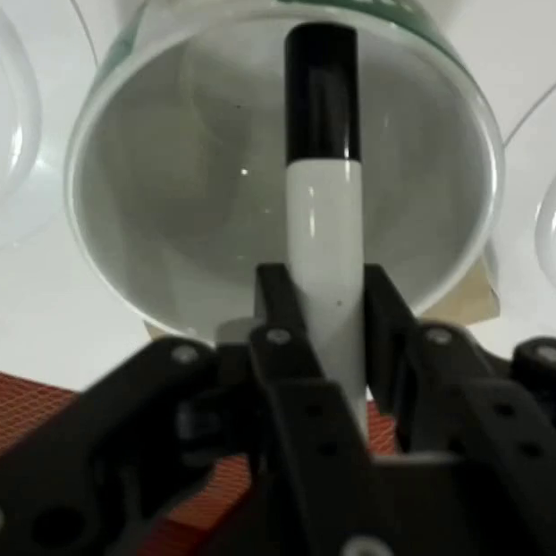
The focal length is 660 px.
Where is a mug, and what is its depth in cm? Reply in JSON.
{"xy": [180, 210], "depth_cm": 22.5}
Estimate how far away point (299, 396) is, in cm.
10.1
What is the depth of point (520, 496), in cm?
7.8
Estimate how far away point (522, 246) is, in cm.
29.3
